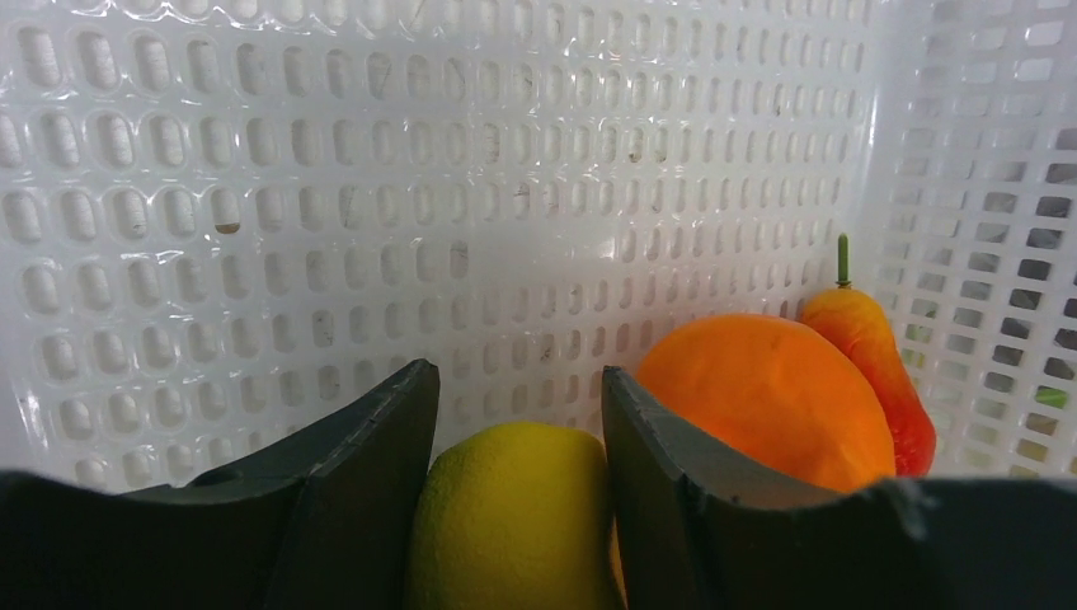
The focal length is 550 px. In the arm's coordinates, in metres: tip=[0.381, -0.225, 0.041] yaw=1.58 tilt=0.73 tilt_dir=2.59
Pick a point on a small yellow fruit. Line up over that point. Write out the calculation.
Small yellow fruit: at (513, 521)
Spot straight below the gripper: (516, 374)
Error right in the image ≈ -0.020 m
Error up in the image ≈ -0.011 m
Image right, in the arm's axes = (cos(yaw), sin(yaw)) = (cos(1.58), sin(1.58)) = (-0.009, 1.000)
Image up, in the arm's axes = (-sin(yaw), cos(yaw)) = (-1.000, -0.009)
Move = error right × image right + error up × image up = -0.020 × (-0.009, 1.000) + (-0.011) × (-1.000, -0.009) = (0.011, -0.020) m
Target = tip + move = (0.381, -0.225) + (0.011, -0.020) = (0.392, -0.245) m
Distance to move = √(0.011² + (-0.020)²) = 0.023 m
Lined up to begin with (within 0.02 m)? 0.023 ≥ 0.02, so no
